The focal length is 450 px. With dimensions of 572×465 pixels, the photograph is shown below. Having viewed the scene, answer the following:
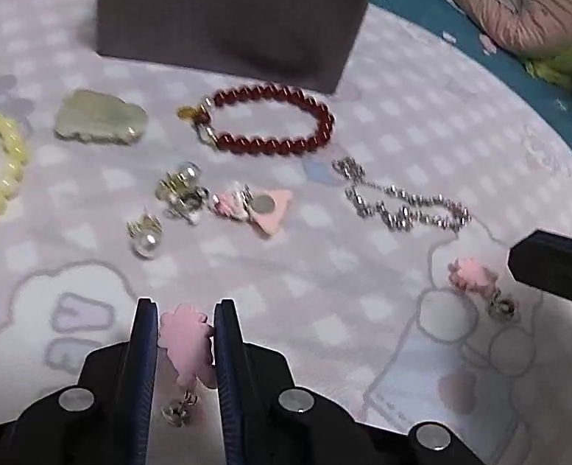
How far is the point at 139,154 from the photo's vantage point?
190 millimetres

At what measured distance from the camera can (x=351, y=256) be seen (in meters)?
0.192

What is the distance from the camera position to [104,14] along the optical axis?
20.2 cm

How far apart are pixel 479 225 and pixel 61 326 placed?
20.6 cm

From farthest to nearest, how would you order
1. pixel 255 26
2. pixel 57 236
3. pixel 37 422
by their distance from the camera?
pixel 255 26 > pixel 57 236 > pixel 37 422

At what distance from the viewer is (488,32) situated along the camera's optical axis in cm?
115.4

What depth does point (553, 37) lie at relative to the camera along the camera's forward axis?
1011mm

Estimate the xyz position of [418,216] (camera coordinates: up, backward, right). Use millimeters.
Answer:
(7, -217, 66)

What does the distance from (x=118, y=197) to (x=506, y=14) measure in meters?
1.317

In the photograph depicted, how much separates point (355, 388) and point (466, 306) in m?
0.072

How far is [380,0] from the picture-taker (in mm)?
1058

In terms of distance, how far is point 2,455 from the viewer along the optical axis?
6.1 cm

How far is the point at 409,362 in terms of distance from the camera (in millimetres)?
171

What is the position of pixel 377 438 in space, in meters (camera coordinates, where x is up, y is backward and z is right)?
(-0.039, -0.080, 0.019)

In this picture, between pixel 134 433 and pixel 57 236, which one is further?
pixel 57 236

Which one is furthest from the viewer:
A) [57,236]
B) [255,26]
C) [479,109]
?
[479,109]

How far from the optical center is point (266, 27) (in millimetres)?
217

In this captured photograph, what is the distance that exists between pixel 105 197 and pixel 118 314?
0.171ft

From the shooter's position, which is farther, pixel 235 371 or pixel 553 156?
pixel 553 156

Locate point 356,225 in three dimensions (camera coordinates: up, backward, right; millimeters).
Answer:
(3, -204, 32)

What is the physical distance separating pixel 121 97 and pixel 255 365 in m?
0.166

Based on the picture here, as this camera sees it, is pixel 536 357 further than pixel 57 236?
Yes

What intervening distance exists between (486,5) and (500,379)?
130.1cm
